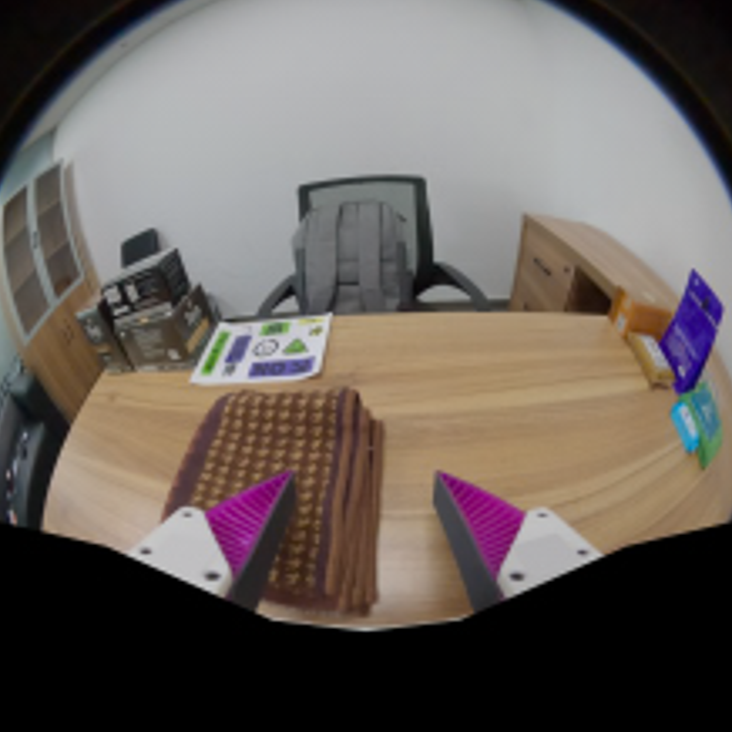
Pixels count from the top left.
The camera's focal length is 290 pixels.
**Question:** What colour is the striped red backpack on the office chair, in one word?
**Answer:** Grey

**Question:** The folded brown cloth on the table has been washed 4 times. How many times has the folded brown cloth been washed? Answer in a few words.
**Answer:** 4 times

**Question:** How much distance separates the camera from the green-and-white sheet at (x=263, y=347)? A rough figure will do.
**Answer:** about 40 centimetres

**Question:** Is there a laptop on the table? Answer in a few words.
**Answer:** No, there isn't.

**Question:** Quick one: depth of the brown waffle-textured towel at (x=270, y=441)? A rough figure will do.
**Answer:** about 25 centimetres

**Question:** What distance is the grey office chair at (x=421, y=226) from the camera at? A rough figure will do.
**Answer:** about 83 centimetres

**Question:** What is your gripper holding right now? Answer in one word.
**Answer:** Nothing

